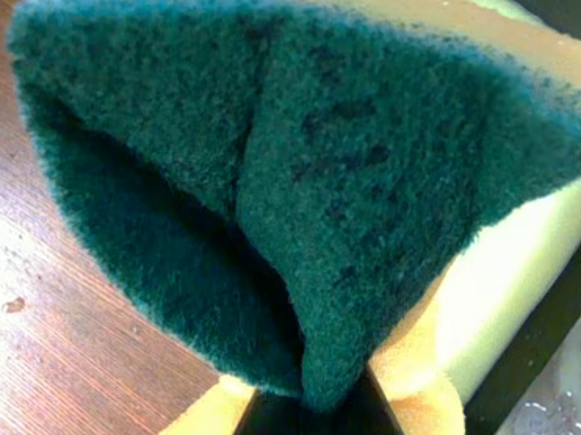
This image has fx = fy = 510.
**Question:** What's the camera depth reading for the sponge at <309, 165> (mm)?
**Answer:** 61 millimetres

